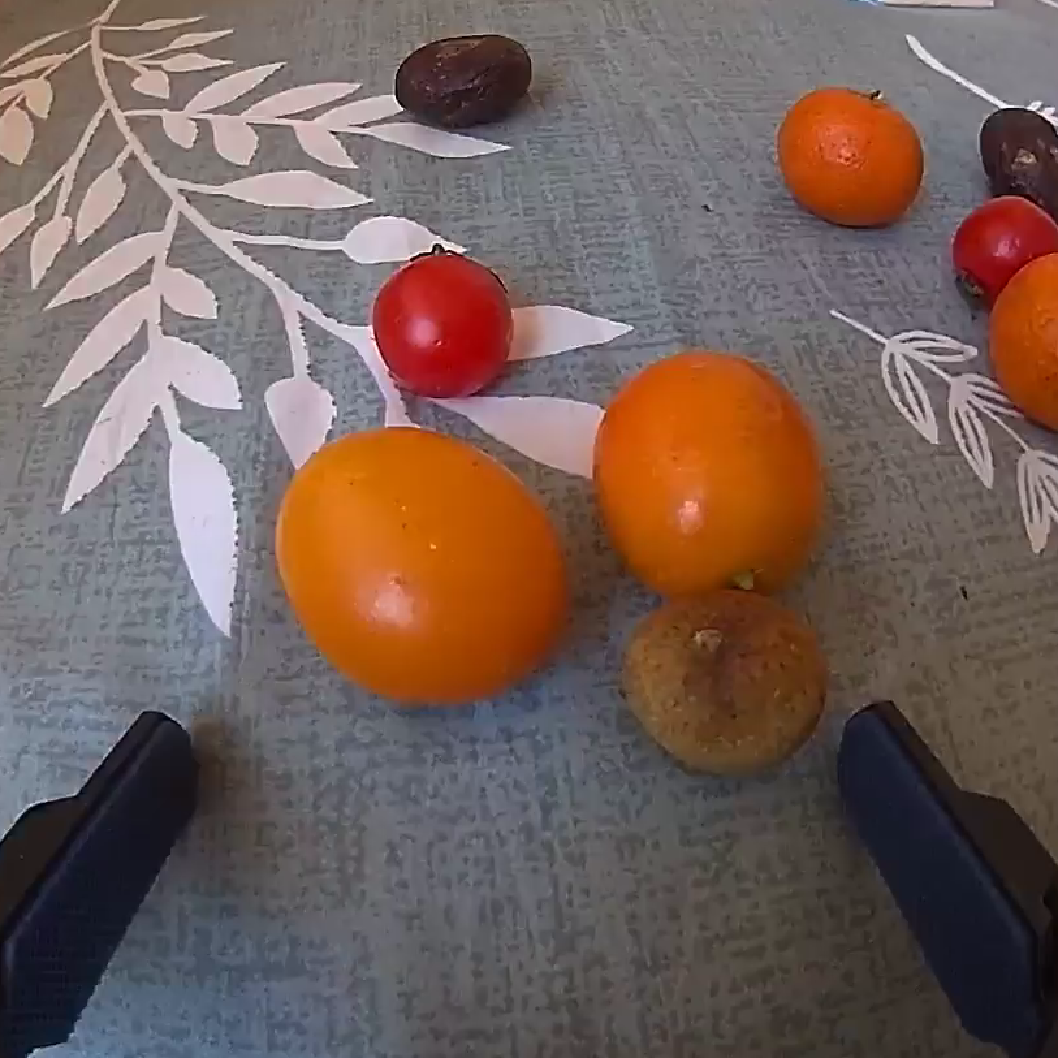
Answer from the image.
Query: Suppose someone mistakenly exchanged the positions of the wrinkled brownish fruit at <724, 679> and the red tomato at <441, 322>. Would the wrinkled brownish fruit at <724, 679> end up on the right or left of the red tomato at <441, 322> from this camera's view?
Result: left
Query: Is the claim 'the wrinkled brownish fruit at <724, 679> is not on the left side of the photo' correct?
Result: yes
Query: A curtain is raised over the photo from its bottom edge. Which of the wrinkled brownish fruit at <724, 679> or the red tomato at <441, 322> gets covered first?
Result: the wrinkled brownish fruit
